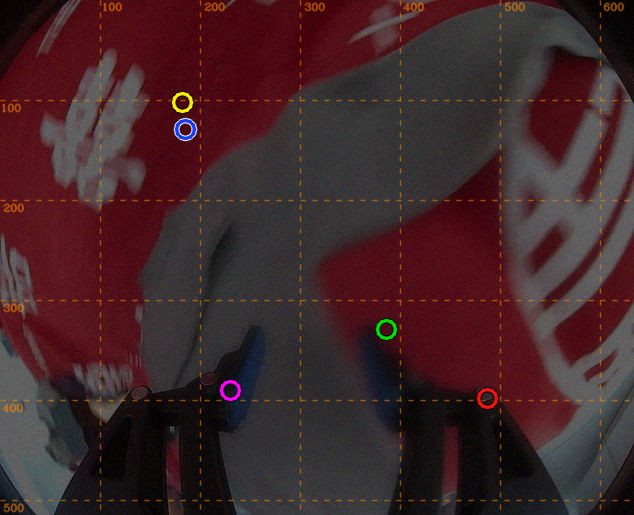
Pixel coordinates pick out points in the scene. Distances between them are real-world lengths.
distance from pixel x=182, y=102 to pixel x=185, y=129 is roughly 37 mm
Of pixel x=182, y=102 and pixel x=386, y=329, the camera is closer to pixel x=386, y=329.
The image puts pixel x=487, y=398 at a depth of 61 mm.
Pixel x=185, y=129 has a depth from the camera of 232 mm.
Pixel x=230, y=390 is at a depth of 75 mm.
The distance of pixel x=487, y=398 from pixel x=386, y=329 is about 116 mm.
